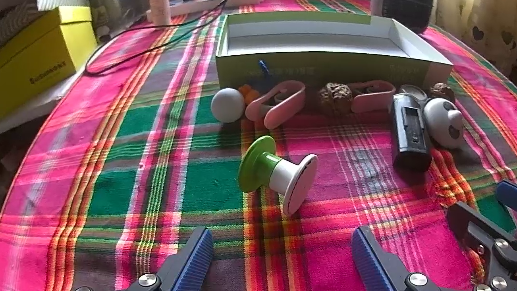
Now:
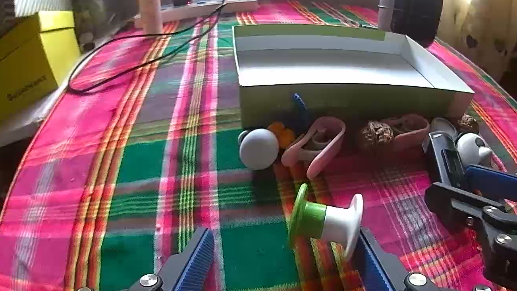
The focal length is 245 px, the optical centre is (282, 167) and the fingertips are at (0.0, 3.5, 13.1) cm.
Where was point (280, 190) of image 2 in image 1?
[242, 137]
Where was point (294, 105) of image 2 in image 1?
[261, 71]
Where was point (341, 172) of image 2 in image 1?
[300, 126]
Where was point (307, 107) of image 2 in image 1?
[272, 72]
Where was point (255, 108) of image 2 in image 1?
[228, 74]
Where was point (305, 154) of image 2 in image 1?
[265, 108]
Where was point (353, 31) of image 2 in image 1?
[341, 16]
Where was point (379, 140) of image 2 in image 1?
[334, 97]
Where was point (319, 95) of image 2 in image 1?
[288, 64]
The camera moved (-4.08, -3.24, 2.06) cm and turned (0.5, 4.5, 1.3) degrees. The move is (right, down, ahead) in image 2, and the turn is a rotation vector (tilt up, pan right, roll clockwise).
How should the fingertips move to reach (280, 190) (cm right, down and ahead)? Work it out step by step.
Match in image 1: (242, 137)
Lens distortion: small
Without the rotation = (242, 137) rotated by (-0.5, -4.5, -1.3) degrees = (221, 140)
Disparity in x = 221 - 280 = -59 px
Pixels from centre = 221 - 282 = -61 px
Depth = (focal length * move right - pixels from centre * move ahead) / disparity = (245 * (-4.08) - (-61) * 2.06) / (-59) = (-999.6 - (-125.66)) / (-59) = -873.94 / (-59) = 14.8 cm
Right of the camera = (x - centre x) * depth / focal length = (280 - 282) * 14.8 / 245 = -0.1 cm
Down from the camera = (y - centre y) * depth / focal length = (190 - 167) * 14.8 / 245 = 1.4 cm
From the fingertips = (right, down, depth) - fingertips = (-0.1, 1.4, 14.8) - (0.0, 3.5, 13.1) = (-0.1, -2.1, 1.7) cm
If I closed now, would that point be between the fingertips? no
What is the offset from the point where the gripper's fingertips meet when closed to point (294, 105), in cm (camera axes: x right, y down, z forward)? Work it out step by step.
Match in image 1: (261, 71)
Lens distortion: small
Without the rotation = (261, 71) rotated by (-0.5, -4.5, -1.3) degrees = (239, 73)
Disparity in x = 239 - 294 = -55 px
Pixels from centre = 239 - 282 = -43 px
Depth = (focal length * move right - pixels from centre * move ahead) / disparity = (245 * (-4.08) - (-43) * 2.06) / (-55) = (-999.6 - (-88.58)) / (-55) = -911.02 / (-55) = 16.6 cm
Right of the camera = (x - centre x) * depth / focal length = (294 - 282) * 16.6 / 245 = 0.8 cm
Down from the camera = (y - centre y) * depth / focal length = (105 - 167) * 16.6 / 245 = -4.2 cm
From the fingertips = (right, down, depth) - fingertips = (0.8, -4.2, 16.6) - (0.0, 3.5, 13.1) = (0.8, -7.7, 3.5) cm
If I closed now, would that point be between the fingertips? no
